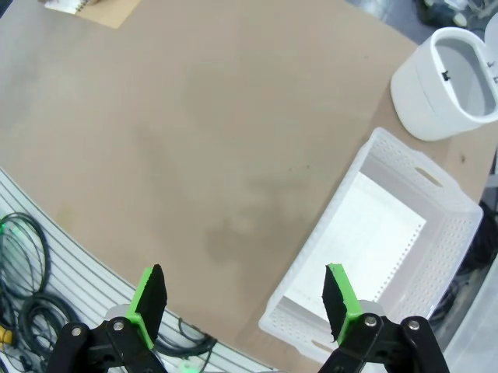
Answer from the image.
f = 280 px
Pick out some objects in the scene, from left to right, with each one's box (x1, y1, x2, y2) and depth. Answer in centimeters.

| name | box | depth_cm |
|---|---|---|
| brown cardboard piece | [0, 0, 498, 373] | 40.3 |
| white plastic basket | [259, 128, 482, 363] | 37.9 |
| white spiral notebook | [285, 173, 426, 321] | 38.6 |
| white plastic bin | [391, 21, 498, 141] | 25.6 |

